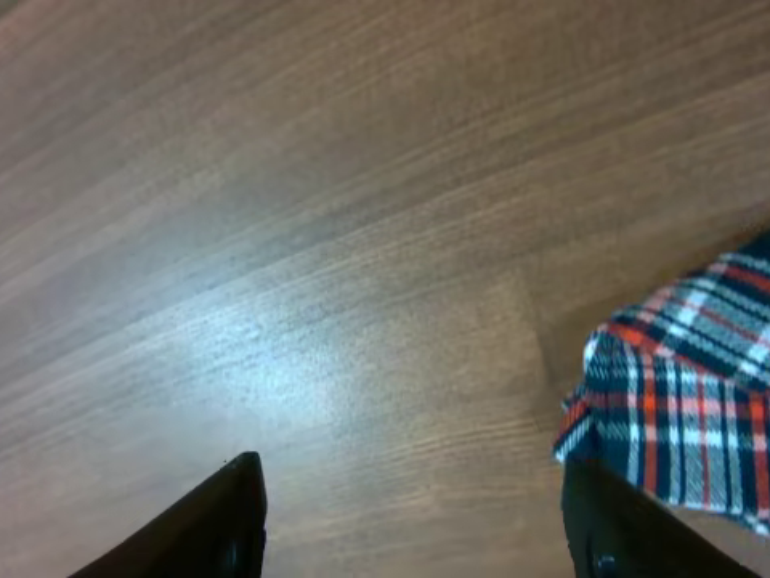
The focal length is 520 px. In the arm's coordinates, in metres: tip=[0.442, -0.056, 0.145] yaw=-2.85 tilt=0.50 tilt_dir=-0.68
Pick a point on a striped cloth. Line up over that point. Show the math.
Striped cloth: pixel (757, 398)
Going straight down, the gripper lands at: (524, 356)
Error right in the image ≈ 0.089 m
Error up in the image ≈ -0.008 m
Image right, in the arm's axes = (cos(yaw), sin(yaw)) = (cos(-2.85), sin(-2.85)) = (-0.958, -0.287)
Image up, in the arm's axes = (-sin(yaw), cos(yaw)) = (0.287, -0.958)
Move = error right * image right + error up * image up = 0.089 * (-0.958, -0.287) + (-0.008) * (0.287, -0.958) = (-0.088, -0.018) m
Target = tip + move = (0.442, -0.056) + (-0.088, -0.018) = (0.354, -0.074) m
Length of the move = sqrt((-0.088)^2 + (-0.018)^2) = 0.090 m
Lined up before moving (within 0.02 m)? 0.090 >= 0.02, so no
